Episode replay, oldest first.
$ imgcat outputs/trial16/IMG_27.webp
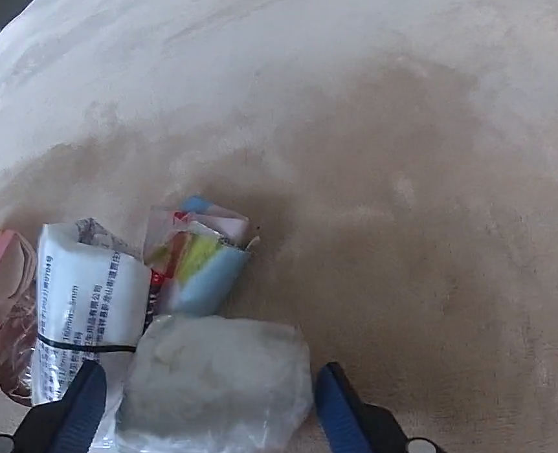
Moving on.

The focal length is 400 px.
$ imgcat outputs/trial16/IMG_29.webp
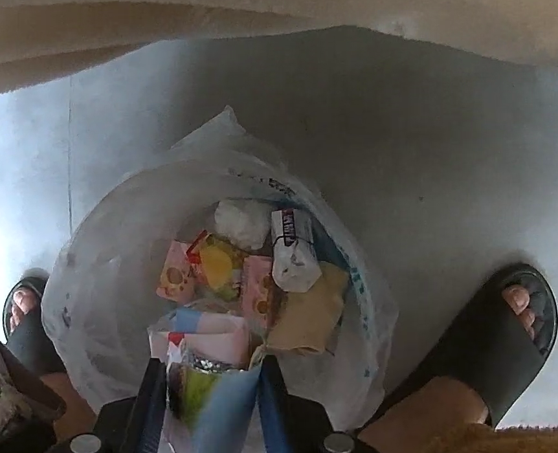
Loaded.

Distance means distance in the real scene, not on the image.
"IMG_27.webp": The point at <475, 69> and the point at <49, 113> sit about 30.0 cm from each other.
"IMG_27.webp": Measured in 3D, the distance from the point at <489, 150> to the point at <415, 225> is 5.1 cm.
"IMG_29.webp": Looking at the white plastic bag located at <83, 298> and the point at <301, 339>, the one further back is the point at <301, 339>.
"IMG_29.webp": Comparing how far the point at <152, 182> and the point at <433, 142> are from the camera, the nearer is the point at <152, 182>.
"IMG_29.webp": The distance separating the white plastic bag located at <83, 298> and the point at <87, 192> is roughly 19.7 cm.
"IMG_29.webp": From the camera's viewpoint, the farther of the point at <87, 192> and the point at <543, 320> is the point at <87, 192>.
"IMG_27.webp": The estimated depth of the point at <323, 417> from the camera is 10.4 cm.
